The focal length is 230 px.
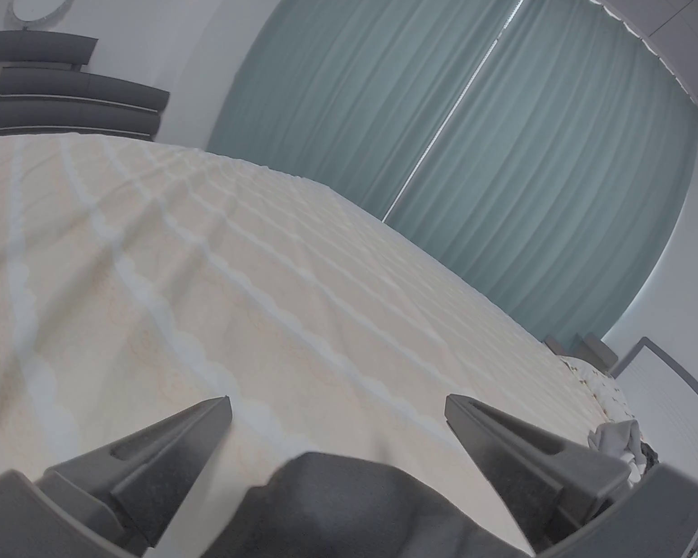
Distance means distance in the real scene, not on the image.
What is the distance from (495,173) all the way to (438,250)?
55.5 centimetres

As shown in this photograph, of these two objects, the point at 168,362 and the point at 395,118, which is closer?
the point at 168,362

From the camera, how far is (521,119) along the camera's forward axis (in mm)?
994

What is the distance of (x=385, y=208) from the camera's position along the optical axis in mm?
1383

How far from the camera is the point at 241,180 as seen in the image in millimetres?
439

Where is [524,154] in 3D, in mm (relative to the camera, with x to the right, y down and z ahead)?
(988, -700, 1047)

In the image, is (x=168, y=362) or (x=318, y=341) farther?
(x=318, y=341)

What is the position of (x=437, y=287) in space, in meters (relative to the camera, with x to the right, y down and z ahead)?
(0.221, 0.020, 0.566)

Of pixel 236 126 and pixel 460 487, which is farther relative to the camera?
pixel 236 126

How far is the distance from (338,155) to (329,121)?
245mm

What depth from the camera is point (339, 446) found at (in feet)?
0.360

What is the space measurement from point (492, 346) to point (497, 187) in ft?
3.669

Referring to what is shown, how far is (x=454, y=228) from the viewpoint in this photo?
4.225ft

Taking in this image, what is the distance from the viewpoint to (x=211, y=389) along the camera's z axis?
0.324 ft

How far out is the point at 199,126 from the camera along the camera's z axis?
1.449 meters

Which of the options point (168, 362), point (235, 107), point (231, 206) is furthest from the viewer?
point (235, 107)

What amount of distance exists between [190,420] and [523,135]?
64.98 inches

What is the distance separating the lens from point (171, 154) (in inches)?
13.52

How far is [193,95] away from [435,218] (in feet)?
6.237

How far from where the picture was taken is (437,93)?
3.621 ft

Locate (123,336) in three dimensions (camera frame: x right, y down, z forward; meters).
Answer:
(-0.115, 0.029, 0.087)

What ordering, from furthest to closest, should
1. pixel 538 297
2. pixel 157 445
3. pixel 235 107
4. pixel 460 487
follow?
1. pixel 235 107
2. pixel 538 297
3. pixel 460 487
4. pixel 157 445

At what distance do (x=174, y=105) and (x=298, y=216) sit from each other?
1.759m
